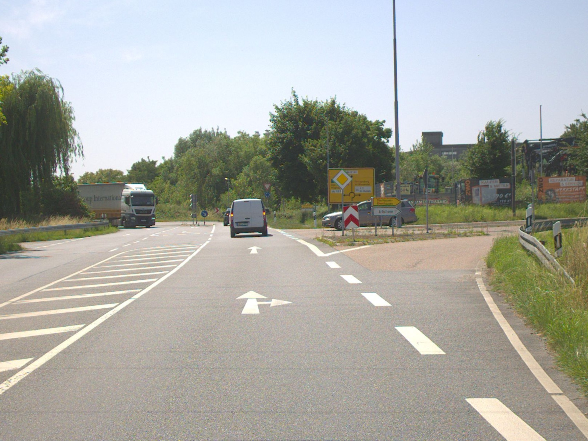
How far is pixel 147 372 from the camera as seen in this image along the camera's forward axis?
1154 cm

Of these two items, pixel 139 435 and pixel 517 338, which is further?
pixel 517 338

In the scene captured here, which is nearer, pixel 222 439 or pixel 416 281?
pixel 222 439

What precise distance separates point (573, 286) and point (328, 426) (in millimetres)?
7417

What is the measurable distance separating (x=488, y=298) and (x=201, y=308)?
443cm

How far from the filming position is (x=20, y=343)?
45.7 feet

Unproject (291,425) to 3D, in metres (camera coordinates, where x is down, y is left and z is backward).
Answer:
(1.44, 0.01, -8.87)

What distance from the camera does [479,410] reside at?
9359mm

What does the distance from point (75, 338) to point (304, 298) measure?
250 inches

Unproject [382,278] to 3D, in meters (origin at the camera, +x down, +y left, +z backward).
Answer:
(1.16, -1.77, -25.26)

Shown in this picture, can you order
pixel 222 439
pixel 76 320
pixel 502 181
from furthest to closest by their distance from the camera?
pixel 502 181, pixel 76 320, pixel 222 439

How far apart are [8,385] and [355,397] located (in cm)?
300

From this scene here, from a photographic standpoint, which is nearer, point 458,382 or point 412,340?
point 458,382

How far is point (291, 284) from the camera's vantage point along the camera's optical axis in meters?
24.1

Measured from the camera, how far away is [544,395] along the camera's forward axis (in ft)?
33.1

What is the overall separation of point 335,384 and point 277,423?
6.24 ft

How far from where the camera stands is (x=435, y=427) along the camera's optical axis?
867cm

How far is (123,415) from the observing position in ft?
30.6

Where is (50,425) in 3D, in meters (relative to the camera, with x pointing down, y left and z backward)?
(1.42, 1.69, -8.76)

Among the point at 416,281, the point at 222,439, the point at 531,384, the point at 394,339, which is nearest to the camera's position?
the point at 222,439

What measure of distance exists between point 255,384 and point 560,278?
27.4 ft

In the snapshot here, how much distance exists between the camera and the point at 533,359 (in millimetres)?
12319

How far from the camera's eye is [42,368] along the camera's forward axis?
11874 mm
